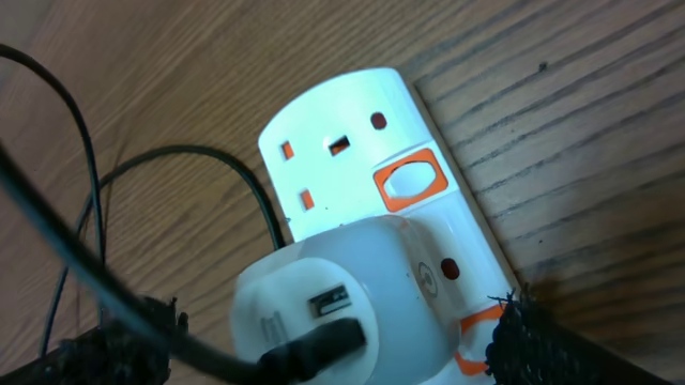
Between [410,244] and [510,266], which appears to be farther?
[510,266]

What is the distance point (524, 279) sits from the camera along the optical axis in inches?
4.67

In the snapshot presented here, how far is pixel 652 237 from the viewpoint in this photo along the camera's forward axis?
0.10 metres

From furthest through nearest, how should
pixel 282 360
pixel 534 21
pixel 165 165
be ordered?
pixel 165 165, pixel 534 21, pixel 282 360

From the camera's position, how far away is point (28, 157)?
0.34 m

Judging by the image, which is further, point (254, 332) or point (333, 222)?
point (333, 222)

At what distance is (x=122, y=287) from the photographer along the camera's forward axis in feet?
0.21

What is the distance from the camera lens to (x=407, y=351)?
82 mm

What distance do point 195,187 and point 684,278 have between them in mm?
218

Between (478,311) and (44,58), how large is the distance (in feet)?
1.37

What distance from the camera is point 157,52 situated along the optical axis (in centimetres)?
23.1

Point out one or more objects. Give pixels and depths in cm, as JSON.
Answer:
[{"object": "free outlet", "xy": [322, 160], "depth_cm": 13.1}, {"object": "orange switch", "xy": [476, 332], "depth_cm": 10.4}, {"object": "white adapter", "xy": [322, 282], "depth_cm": 9.1}]

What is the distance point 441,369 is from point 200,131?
18.1cm

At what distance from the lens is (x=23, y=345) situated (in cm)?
34.0

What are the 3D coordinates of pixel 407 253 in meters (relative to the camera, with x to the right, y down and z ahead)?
(0.017, 0.016, 0.088)

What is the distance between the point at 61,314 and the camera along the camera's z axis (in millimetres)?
300

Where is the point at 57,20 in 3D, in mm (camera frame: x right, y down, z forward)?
(-254, -153, 310)

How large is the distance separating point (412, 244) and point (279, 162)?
7.1 centimetres
